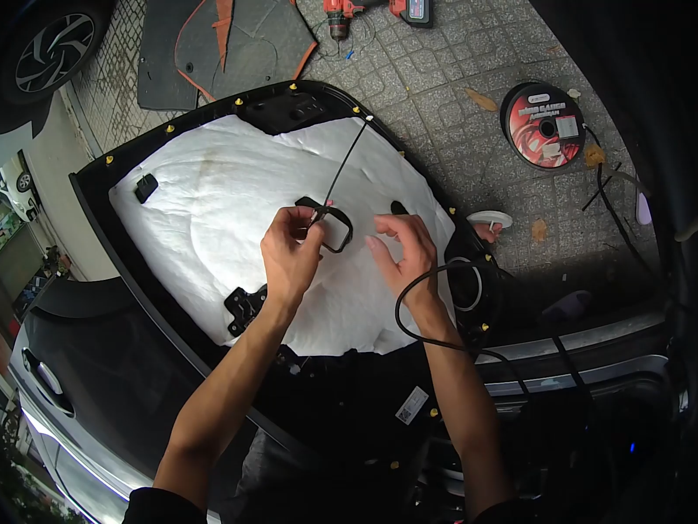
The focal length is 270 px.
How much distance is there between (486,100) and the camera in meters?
0.502

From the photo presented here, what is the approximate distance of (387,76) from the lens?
21.80 inches

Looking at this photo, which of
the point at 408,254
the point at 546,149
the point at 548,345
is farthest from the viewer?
the point at 548,345

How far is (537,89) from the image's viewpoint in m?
0.369

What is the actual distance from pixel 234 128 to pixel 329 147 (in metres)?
0.191

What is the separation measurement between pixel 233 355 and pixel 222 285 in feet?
0.478

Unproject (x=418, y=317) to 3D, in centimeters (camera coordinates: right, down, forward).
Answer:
(9.2, 7.3, 33.9)

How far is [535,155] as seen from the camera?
0.465 metres

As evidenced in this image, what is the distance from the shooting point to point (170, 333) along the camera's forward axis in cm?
31.6

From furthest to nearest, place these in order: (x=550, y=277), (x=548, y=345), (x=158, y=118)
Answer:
(x=158, y=118)
(x=550, y=277)
(x=548, y=345)

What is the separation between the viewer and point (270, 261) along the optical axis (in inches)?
12.05

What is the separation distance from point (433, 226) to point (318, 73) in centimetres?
51.7

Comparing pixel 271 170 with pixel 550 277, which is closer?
pixel 271 170

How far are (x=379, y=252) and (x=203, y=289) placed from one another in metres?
0.272

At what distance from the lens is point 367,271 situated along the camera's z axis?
41.4 cm

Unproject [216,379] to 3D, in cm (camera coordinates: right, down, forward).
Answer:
(-15.1, 13.3, 25.5)

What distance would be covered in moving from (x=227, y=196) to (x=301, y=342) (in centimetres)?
25.6

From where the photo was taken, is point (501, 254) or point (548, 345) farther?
point (501, 254)

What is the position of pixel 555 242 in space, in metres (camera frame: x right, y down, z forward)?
(0.650, -0.066, 0.657)

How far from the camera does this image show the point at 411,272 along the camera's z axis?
0.315 m

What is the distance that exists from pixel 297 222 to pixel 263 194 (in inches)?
3.72

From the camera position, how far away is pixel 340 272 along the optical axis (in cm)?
40.1

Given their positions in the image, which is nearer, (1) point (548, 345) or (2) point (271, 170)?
(2) point (271, 170)
